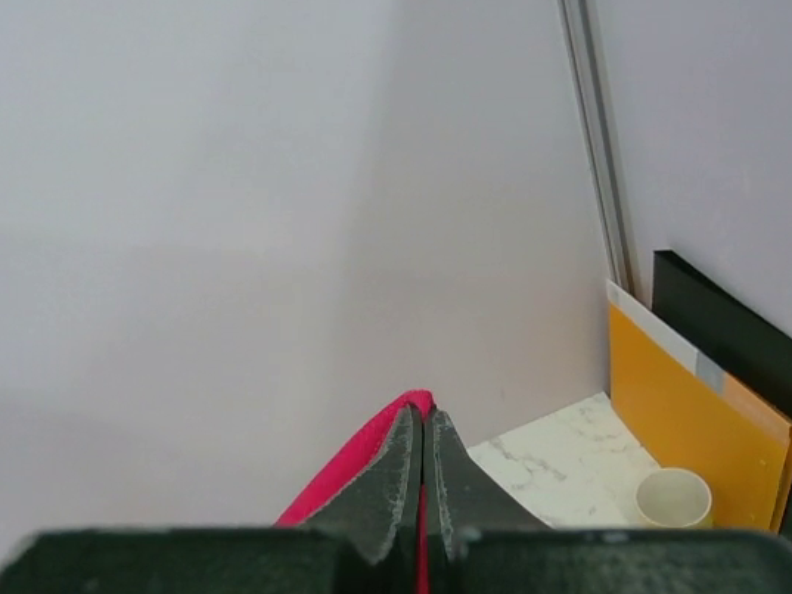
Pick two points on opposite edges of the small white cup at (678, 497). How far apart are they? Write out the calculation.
Real size ≈ 8.0 cm
Opposite edges: (636, 497), (711, 497)
Size in pixels = 711 − 636 = 75 px
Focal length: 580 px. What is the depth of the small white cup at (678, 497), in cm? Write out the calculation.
Depth = focal length × real size / size in pixels = 580 × 8.0 / 75 = 61.9 cm
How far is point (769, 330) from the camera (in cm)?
53.1
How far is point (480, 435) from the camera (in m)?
0.933
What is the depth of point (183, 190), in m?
0.644
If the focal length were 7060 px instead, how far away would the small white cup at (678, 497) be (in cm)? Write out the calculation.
Depth = focal length × real size / size in pixels = 7060 × 8.0 / 75 = 753.1 cm
